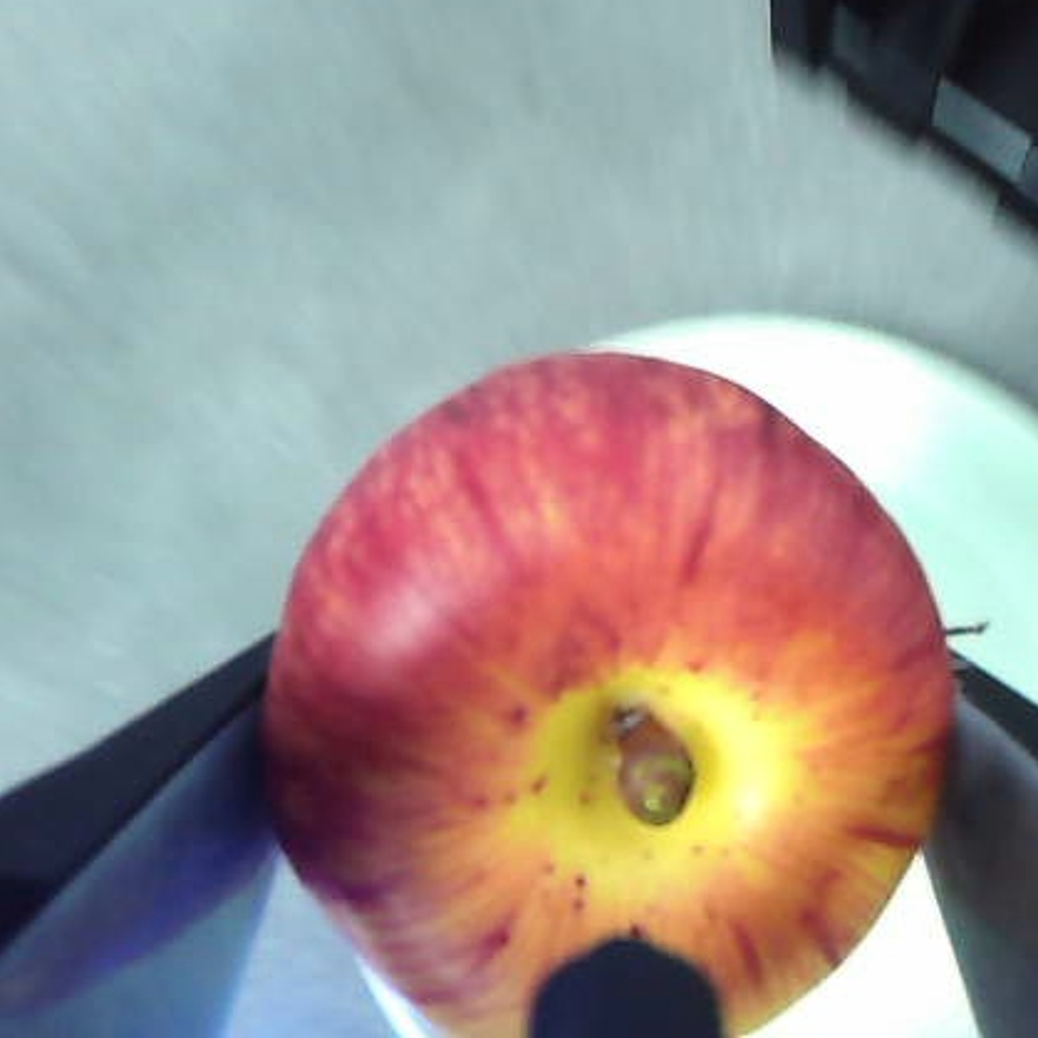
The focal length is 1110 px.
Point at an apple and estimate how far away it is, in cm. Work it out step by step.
Location: (615, 677)
Edges: (265, 696), (951, 689)
Size in pixels = sqrt((951 - 265)^2 + (696 - 689)^2) = 686 px
True size: about 6.8 cm
Depth = focal length * true size / size in pixels = 1110 * 6.8 / 686 = 11.0 cm
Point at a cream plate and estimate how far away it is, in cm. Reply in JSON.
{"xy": [1031, 548], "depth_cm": 26.7}
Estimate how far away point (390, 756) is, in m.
0.100
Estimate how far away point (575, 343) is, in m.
0.311
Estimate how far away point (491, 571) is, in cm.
10.0
